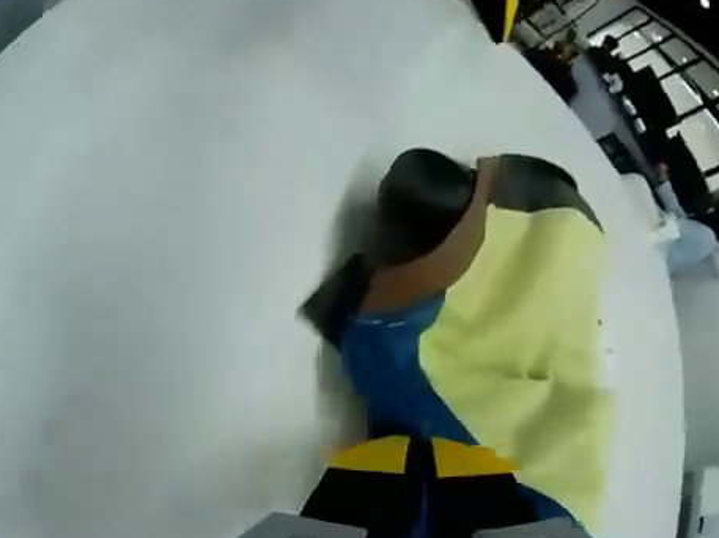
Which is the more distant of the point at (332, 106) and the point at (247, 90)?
the point at (332, 106)
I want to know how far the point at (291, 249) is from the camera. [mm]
151mm
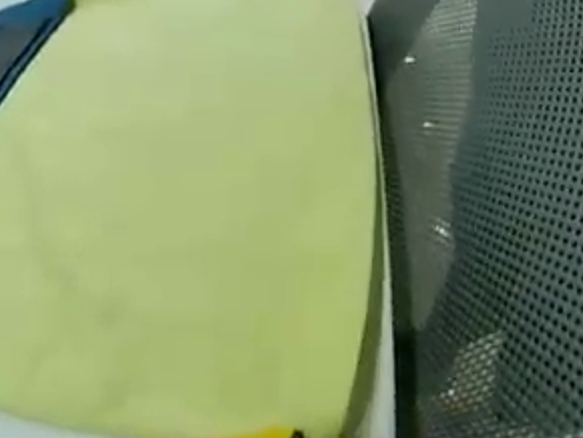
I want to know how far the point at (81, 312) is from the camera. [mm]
151mm
